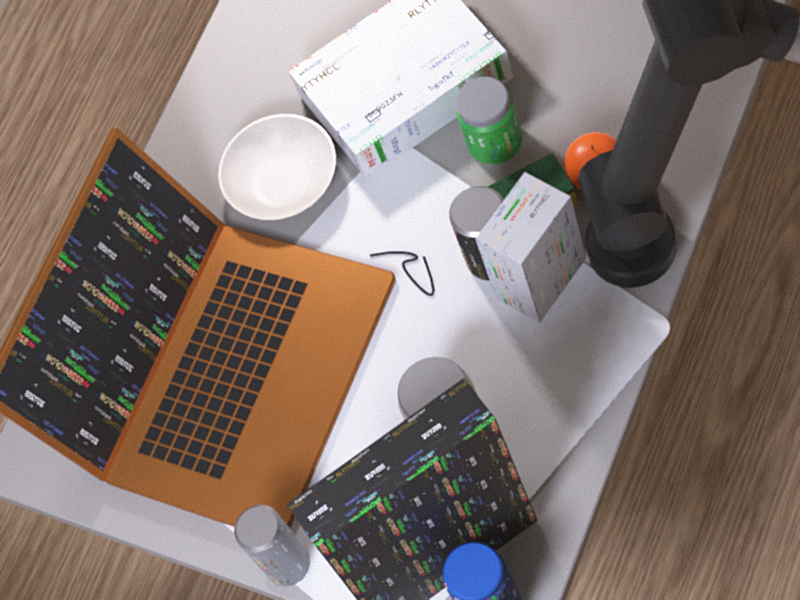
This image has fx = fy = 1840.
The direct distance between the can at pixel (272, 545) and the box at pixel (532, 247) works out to 43 cm.
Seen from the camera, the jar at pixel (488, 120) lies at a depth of 216 cm.
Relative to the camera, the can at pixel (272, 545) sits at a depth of 195 cm.
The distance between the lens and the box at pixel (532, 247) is 201 cm.
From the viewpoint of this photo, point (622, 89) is 226 cm away.
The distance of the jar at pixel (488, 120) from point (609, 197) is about 22 cm.
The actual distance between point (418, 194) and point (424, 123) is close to 9 cm.
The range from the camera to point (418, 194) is 225 cm.
